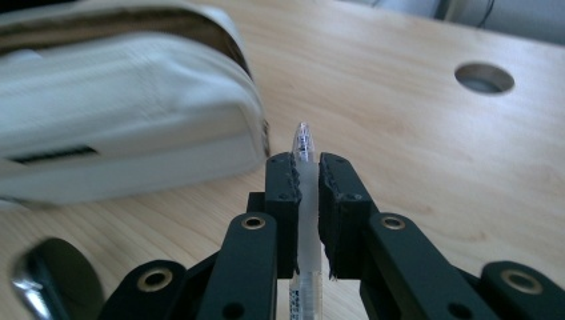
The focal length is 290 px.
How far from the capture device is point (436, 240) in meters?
0.18

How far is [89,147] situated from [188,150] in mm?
53

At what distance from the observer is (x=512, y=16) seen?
58.94 inches

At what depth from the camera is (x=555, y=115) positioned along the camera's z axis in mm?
235

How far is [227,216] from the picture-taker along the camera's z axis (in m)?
0.20

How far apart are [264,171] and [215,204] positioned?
4.4 cm

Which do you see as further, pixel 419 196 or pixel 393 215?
pixel 419 196

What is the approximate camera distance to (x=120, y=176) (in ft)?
0.63

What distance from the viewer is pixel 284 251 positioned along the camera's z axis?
8.0 centimetres

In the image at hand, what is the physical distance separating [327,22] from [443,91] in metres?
0.17

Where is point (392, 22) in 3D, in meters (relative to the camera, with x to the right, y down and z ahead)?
(0.131, -0.163, 0.342)

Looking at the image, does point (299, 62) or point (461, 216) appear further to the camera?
point (299, 62)

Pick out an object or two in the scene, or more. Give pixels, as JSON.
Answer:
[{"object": "clear pen", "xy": [303, 143]}]

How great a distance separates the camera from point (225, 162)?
0.672 ft

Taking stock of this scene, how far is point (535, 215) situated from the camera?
7.27 inches

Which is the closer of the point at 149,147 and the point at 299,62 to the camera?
the point at 149,147

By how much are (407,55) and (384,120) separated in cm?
10.3

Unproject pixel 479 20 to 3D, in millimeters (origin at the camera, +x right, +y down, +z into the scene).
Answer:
(1032, -728, 1504)
